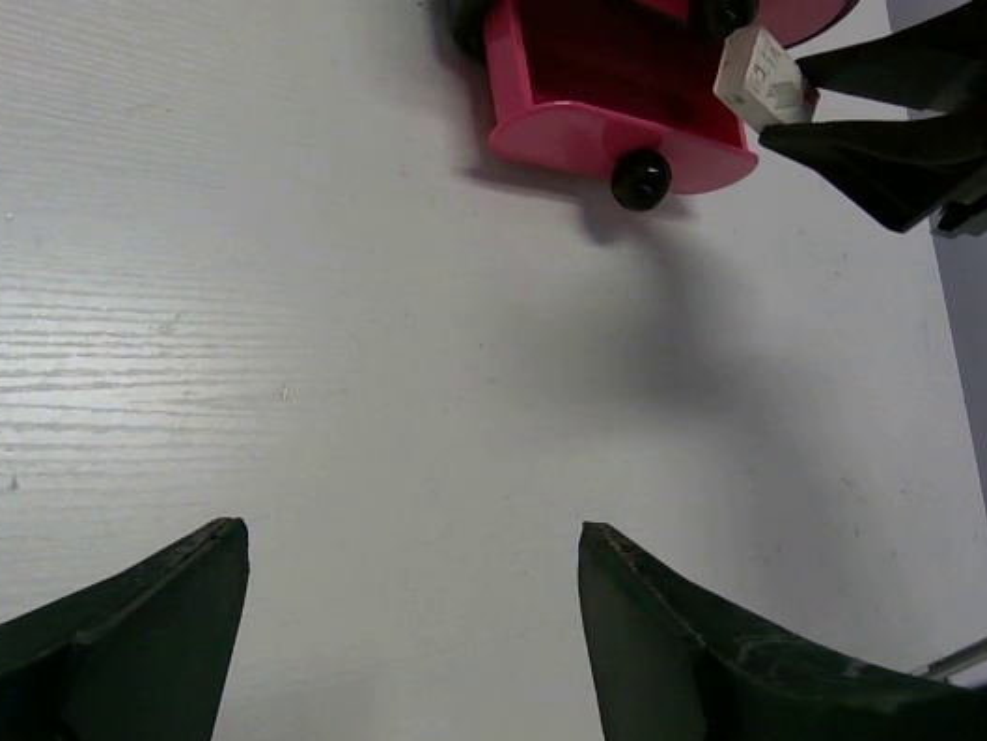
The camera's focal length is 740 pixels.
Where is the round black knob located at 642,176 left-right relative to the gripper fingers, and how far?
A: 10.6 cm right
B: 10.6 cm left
A
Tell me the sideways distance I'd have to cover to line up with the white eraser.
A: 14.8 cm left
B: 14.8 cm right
B
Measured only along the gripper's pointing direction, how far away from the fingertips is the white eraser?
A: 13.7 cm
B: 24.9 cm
B
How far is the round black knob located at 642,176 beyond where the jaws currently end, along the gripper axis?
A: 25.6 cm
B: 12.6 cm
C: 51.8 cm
A
